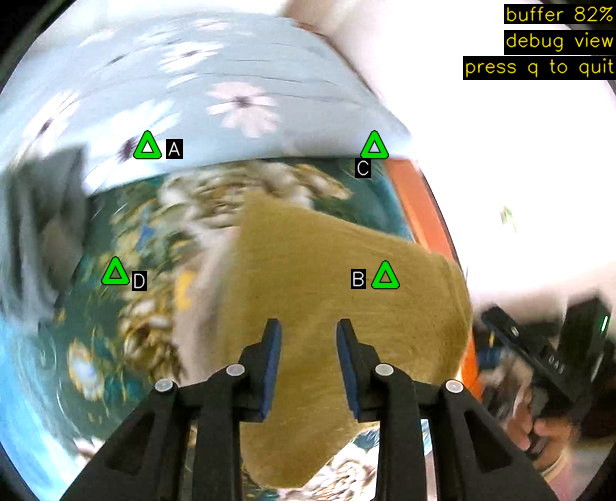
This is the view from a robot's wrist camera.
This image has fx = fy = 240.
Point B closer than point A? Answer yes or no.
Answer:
yes
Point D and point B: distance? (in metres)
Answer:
0.359 m
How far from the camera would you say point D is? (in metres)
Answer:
0.269 m
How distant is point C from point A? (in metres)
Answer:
0.506 m
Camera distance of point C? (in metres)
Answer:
0.530 m
